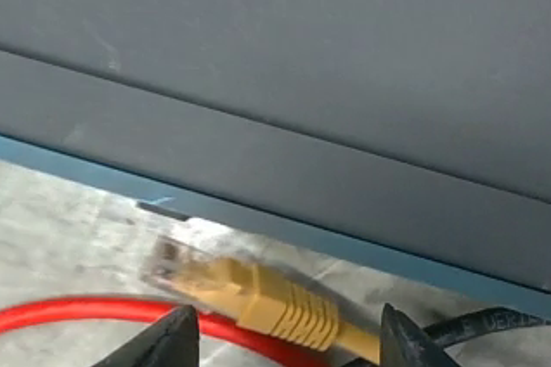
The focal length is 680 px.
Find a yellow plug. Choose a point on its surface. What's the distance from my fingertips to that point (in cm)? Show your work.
Where the fingertips would meet: pixel (284, 326), depth ≈ 14.9 cm
Yellow plug: pixel (255, 296), depth ≈ 15.0 cm
Forward = object depth − fingertip depth = 15.0 − 14.9 = 0.1 cm
Right of the fingertips ≈ -0.6 cm
Down from the fingertips ≈ -0.6 cm
Straight-line distance = √(forward² + right² + down²) = √(0.1² + (-0.6)² + (-0.6)²) = 0.9 cm
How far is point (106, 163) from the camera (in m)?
0.126
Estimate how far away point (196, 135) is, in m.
0.123
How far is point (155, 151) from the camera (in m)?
0.124
